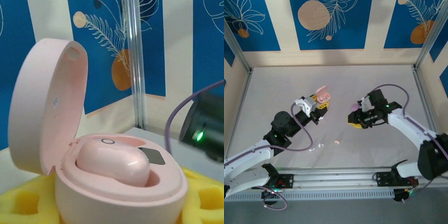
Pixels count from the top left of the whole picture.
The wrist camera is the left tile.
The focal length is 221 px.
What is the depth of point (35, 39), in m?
0.60
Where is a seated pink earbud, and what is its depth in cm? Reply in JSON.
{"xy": [112, 165], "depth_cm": 6.0}
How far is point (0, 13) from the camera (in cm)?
52.4
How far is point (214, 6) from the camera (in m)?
0.65
